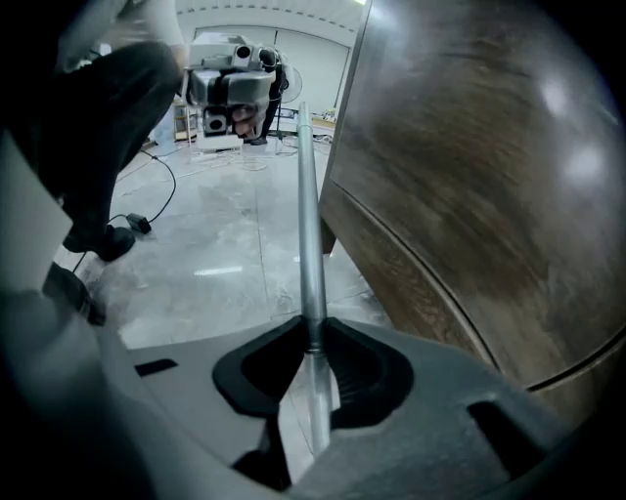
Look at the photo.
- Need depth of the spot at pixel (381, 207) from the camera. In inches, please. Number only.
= 6.4
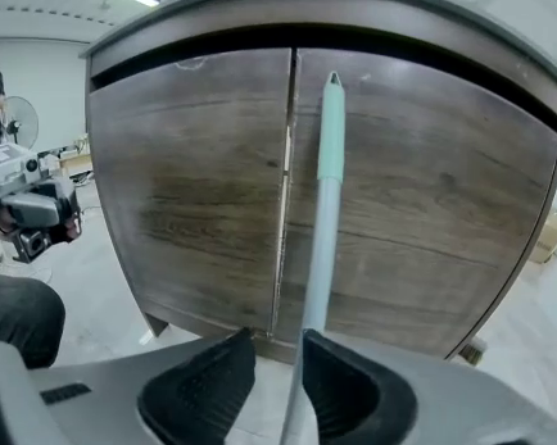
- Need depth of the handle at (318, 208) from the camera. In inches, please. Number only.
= 5.9
